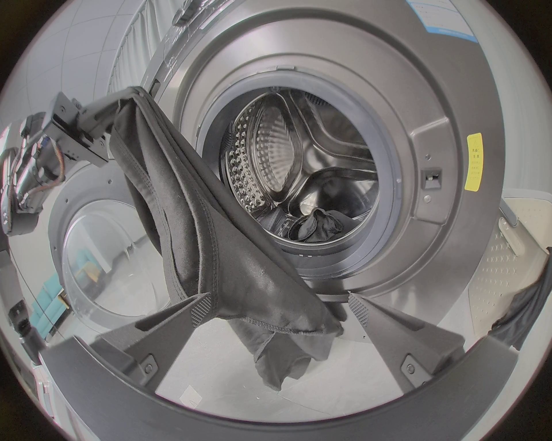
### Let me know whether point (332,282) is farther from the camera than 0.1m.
yes

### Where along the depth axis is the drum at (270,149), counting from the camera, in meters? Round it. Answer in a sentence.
From the lens, the drum at (270,149) is about 0.49m away.

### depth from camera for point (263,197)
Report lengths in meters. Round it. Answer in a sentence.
The distance from the camera to point (263,197) is 0.56m.

